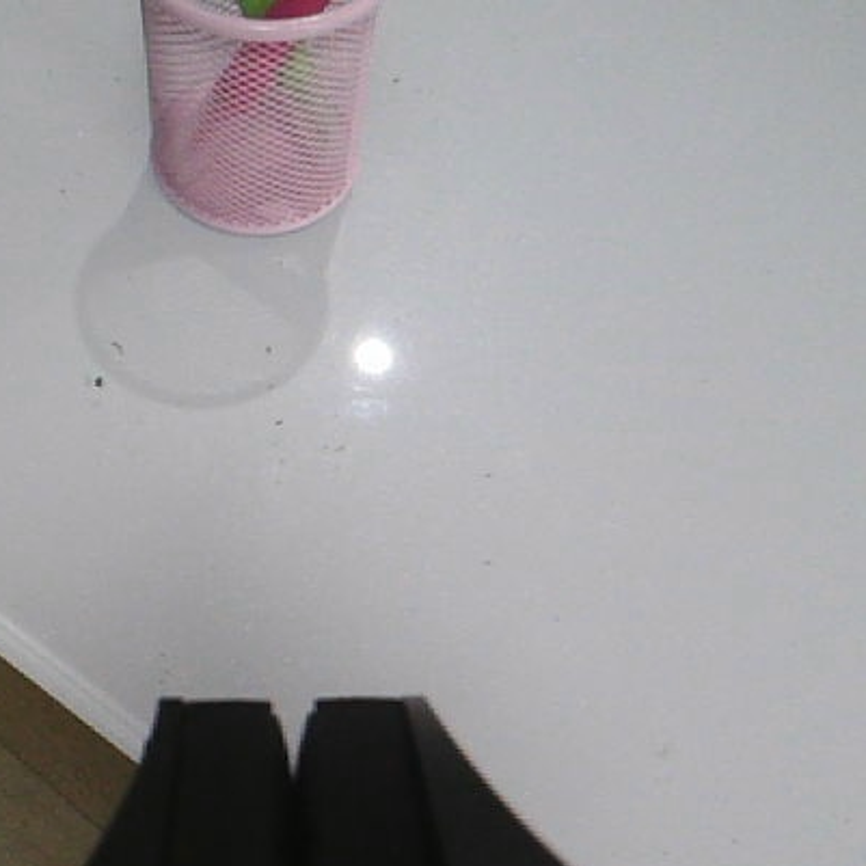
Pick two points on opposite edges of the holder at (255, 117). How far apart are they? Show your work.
Real size ≈ 7.3 cm
Edges: (150, 117), (357, 117)
Size in the image = 357 − 150 = 207 px
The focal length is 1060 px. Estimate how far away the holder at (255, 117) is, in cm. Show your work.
Depth = focal length × real size / size in the image = 1060 × 7.3 / 207 = 37.4 cm
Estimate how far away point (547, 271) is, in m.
0.404
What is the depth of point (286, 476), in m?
0.364
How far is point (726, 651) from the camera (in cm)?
34.4
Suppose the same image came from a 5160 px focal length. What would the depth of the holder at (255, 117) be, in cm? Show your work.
Depth = focal length × real size / size in the image = 5160 × 7.3 / 207 = 182.0 cm
